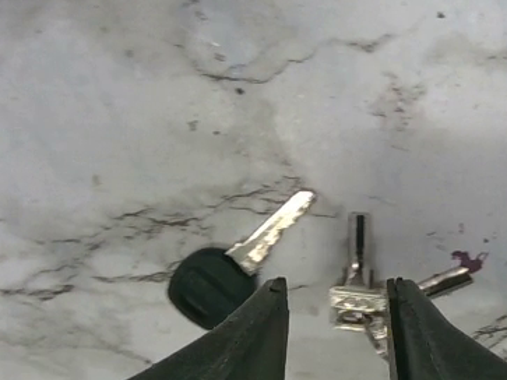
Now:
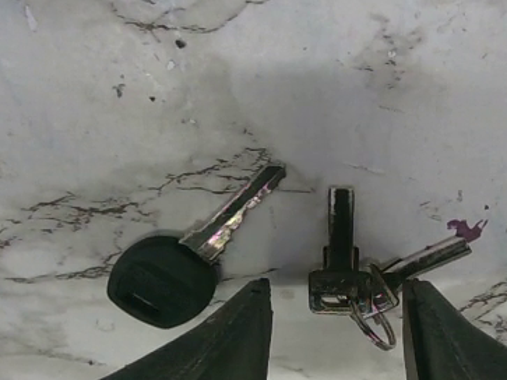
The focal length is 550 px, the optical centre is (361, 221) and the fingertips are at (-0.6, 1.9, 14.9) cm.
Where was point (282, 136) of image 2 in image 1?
[313, 167]
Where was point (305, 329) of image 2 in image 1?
[328, 346]
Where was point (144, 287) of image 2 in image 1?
[196, 292]
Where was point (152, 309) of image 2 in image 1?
[202, 313]
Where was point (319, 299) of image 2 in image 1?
[338, 315]
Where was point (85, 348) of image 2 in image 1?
[145, 347]
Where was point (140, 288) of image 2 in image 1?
[193, 293]
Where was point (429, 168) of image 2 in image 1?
[433, 201]
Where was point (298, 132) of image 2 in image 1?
[325, 164]
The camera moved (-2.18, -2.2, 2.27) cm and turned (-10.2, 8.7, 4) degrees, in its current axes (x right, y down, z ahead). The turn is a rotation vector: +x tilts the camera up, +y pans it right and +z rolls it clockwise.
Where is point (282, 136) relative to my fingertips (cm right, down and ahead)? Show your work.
Same point in image 1: (313, 167)
Lens distortion: small
Without the rotation = (313, 167) rotated by (10.2, -8.7, -4) degrees = (216, 69)
Disparity in y = 69 - 136 = -67 px
Pixels from centre = 69 - 221 = -152 px
Depth = (focal length × move down - pixels from centre × move ahead) / disparity = (550 × (-2.2) - (-152) × 2.27) / (-67) = (-1210 - (-345.04)) / (-67) = -864.96 / (-67) = 12.9 cm
Right of the camera = (x - centre x) × depth / focal length = (282 - 361) × 12.9 / 550 = -1.9 cm
Down from the camera = (y - centre y) × depth / focal length = (136 - 221) × 12.9 / 550 = -2.0 cm
From the fingertips = (right, down, depth) - fingertips = (-1.9, -2.0, 12.9) - (-0.6, 1.9, 14.9) = (-1.3, -3.9, -2.0) cm
Would the fingertips close on that exact spot? no
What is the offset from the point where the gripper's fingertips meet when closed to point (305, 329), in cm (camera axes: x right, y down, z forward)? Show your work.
Same point in image 1: (328, 346)
Lens distortion: small
Without the rotation = (328, 346) rotated by (10.2, -8.7, -4) degrees = (250, 252)
Disparity in y = 252 - 329 = -77 px
Pixels from centre = 252 - 221 = 31 px
Depth = (focal length × move down - pixels from centre × move ahead) / disparity = (550 × (-2.2) - 31 × 2.27) / (-77) = (-1210 - 70.37) / (-77) = -1280.37 / (-77) = 16.6 cm
Right of the camera = (x - centre x) × depth / focal length = (305 - 361) × 16.6 / 550 = -1.7 cm
Down from the camera = (y - centre y) × depth / focal length = (329 - 221) × 16.6 / 550 = 3.3 cm
From the fingertips = (right, down, depth) - fingertips = (-1.7, 3.3, 16.6) - (-0.6, 1.9, 14.9) = (-1.1, 1.4, 1.7) cm
Would the fingertips close on that exact spot? no
